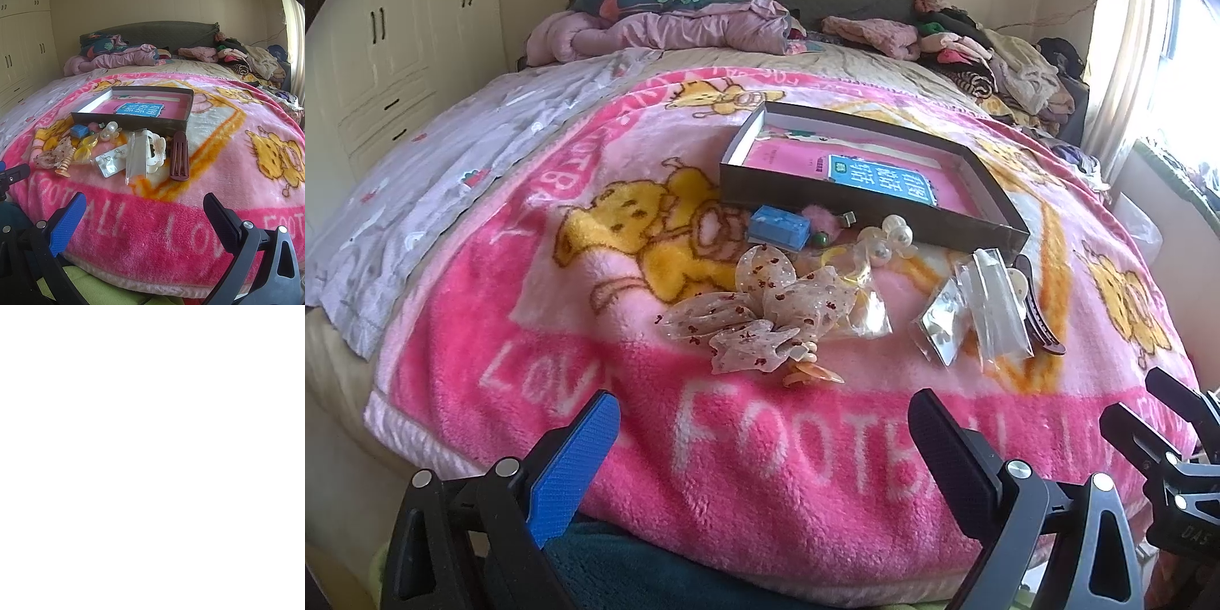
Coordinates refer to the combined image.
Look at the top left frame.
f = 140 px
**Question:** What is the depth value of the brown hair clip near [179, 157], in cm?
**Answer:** 24.4

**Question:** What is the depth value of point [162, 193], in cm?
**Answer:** 20.6

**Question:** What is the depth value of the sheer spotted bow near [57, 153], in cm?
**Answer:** 22.4

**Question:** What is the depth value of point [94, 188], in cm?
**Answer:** 21.5

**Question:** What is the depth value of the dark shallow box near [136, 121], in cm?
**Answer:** 29.3

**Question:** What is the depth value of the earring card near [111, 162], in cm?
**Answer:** 23.6

